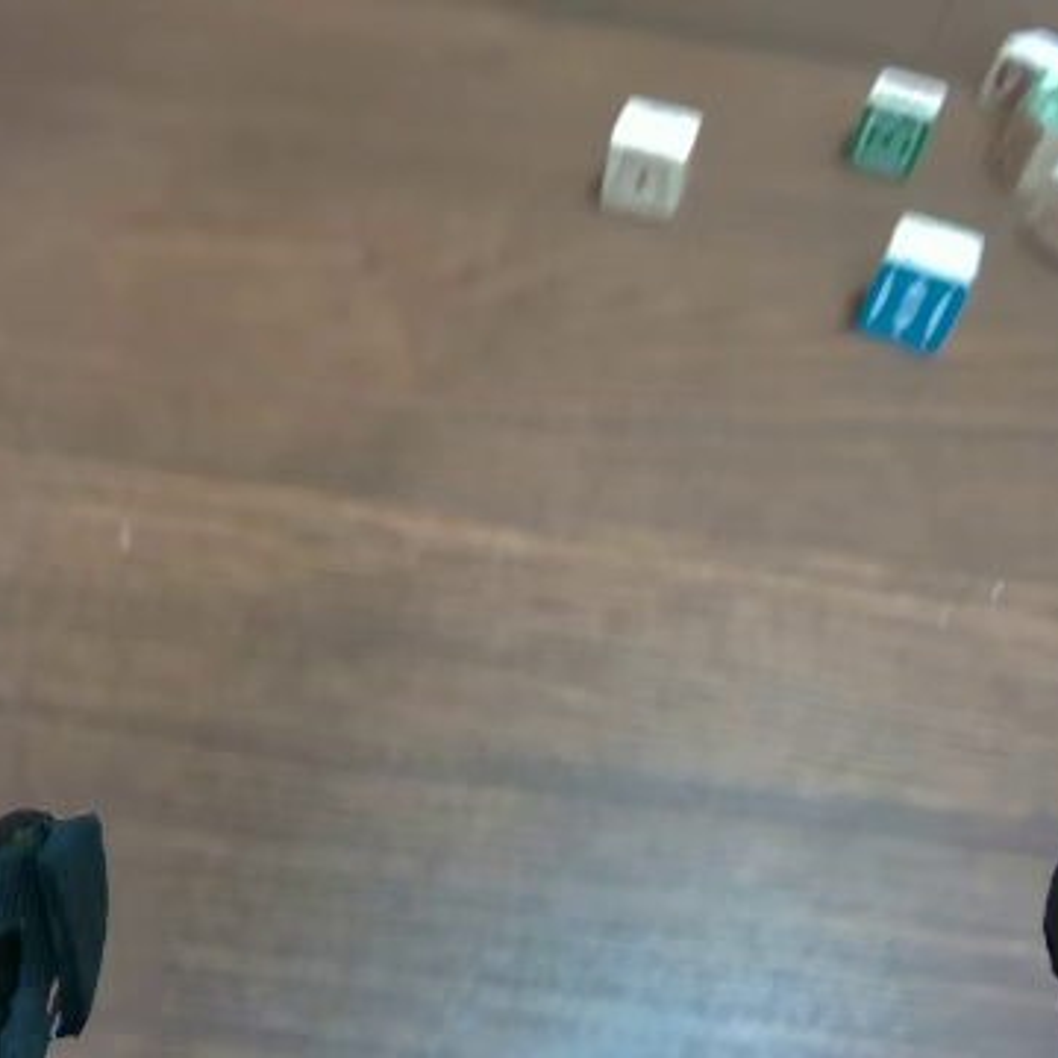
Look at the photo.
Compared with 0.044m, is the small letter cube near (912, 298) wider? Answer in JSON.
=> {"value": false}
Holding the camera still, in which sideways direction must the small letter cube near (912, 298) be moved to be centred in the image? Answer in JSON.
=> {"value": "left"}
